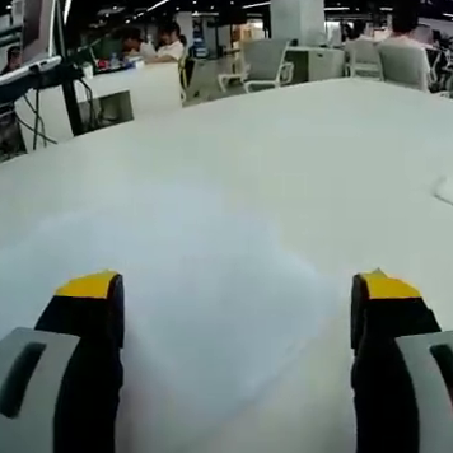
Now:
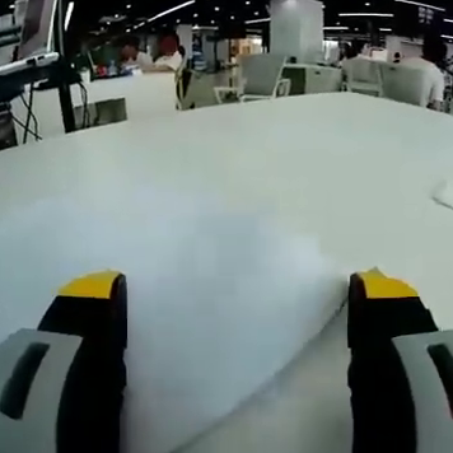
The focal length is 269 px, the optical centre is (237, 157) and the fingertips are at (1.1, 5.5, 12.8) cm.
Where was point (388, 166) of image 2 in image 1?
[390, 161]
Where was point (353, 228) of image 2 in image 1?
[354, 230]
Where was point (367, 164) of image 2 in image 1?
[369, 161]
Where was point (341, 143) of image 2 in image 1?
[345, 138]
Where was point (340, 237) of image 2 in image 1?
[342, 240]
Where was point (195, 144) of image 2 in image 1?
[201, 145]
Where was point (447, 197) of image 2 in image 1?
[446, 192]
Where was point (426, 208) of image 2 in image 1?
[427, 205]
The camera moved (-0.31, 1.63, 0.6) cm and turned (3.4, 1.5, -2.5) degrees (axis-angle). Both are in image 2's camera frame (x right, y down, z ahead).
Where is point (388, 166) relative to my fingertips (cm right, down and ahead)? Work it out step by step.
In image 1: (390, 161)
Lens distortion: large, but it has little effect on this depth
With the camera's turn undone = (390, 161) rotated by (-3.4, -1.5, 2.5) degrees = (381, 183)
Shift in y = 183 - 166 = 17 px
Pixels from centre = 183 - 157 = 26 px
Depth = (focal length × move down - pixels from centre × move ahead) / shift = (269 × 1.63 - 26 × 0.6) / 17 = (438.47 - 15.6) / 17 = 422.87 / 17 = 24.9 cm
Right of the camera ≈ 15.9 cm
Down from the camera ≈ 0.9 cm
From the fingertips = (right, down, depth) - fingertips = (15.9, 0.9, 24.9) - (1.1, 5.5, 12.8) = (14.8, -4.6, 12.1) cm
Would the fingertips close on that exact spot? no
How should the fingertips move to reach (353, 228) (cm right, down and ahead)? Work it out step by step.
In image 1: (354, 230)
Lens distortion: large, but it has little effect on this depth
With the camera's turn undone = (354, 230) rotated by (-3.4, -1.5, 2.5) degrees = (344, 251)
Shift in y = 251 - 228 = 23 px
Pixels from centre = 251 - 157 = 94 px
Depth = (focal length × move down - pixels from centre × move ahead) / shift = (269 × 1.63 - 94 × 0.6) / 23 = (438.47 - 56.4) / 23 = 382.07 / 23 = 16.6 cm
Right of the camera ≈ 7.9 cm
Down from the camera ≈ 4.8 cm
From the fingertips = (right, down, depth) - fingertips = (7.9, 4.8, 16.6) - (1.1, 5.5, 12.8) = (6.8, -0.7, 3.8) cm
Would the fingertips close on that exact spot? no
